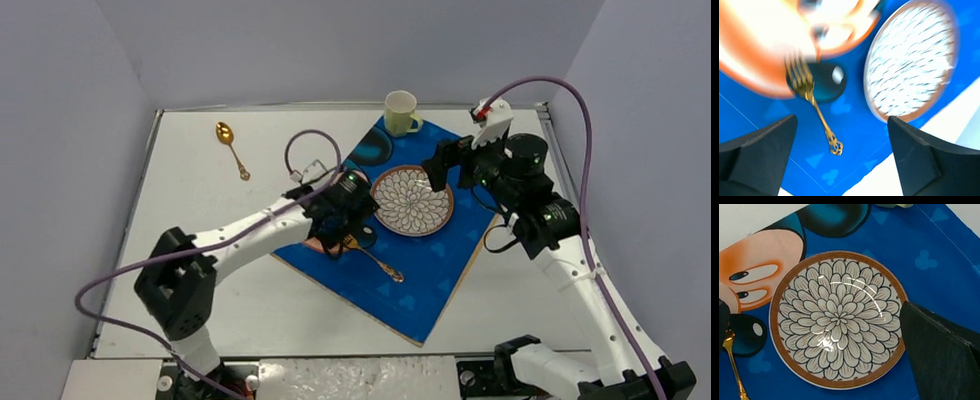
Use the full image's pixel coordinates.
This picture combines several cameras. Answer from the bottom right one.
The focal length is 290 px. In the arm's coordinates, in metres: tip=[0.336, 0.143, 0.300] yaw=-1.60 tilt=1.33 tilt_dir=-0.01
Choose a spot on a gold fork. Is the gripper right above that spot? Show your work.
Gold fork: at (743, 398)
Going straight down, the gripper lands at: (831, 373)
Gap right in the image ≈ -0.126 m
Gap up in the image ≈ -0.032 m
Image right, in the arm's axes = (cos(yaw), sin(yaw)) = (cos(-1.60), sin(-1.60)) = (-0.029, -1.000)
Image up, in the arm's axes = (-sin(yaw), cos(yaw)) = (1.000, -0.029)
Move = gap right · image right + gap up · image up = -0.126 · (-0.029, -1.000) + (-0.032) · (1.000, -0.029) = (-0.028, 0.127) m
Goal = tip + move = (0.336, 0.143) + (-0.028, 0.127) = (0.308, 0.270) m
Length of the move = √((-0.028)² + 0.127²) = 0.130 m
Lined up (within 0.02 m)? 0.130 ≥ 0.02, so no
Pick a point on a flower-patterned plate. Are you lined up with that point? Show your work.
Flower-patterned plate: at (837, 318)
Going straight down, the gripper lands at: (831, 373)
Gap right in the image ≈ 0.012 m
Gap up in the image ≈ 0.080 m
Image right, in the arm's axes = (cos(yaw), sin(yaw)) = (cos(-1.60), sin(-1.60)) = (-0.029, -1.000)
Image up, in the arm's axes = (-sin(yaw), cos(yaw)) = (1.000, -0.029)
Move = gap right · image right + gap up · image up = 0.012 · (-0.029, -1.000) + 0.080 · (1.000, -0.029) = (0.080, -0.014) m
Goal = tip + move = (0.336, 0.143) + (0.080, -0.014) = (0.416, 0.129) m
Length of the move = √(0.080² + (-0.014)²) = 0.081 m
Lined up (within 0.02 m)? 0.081 ≥ 0.02, so no
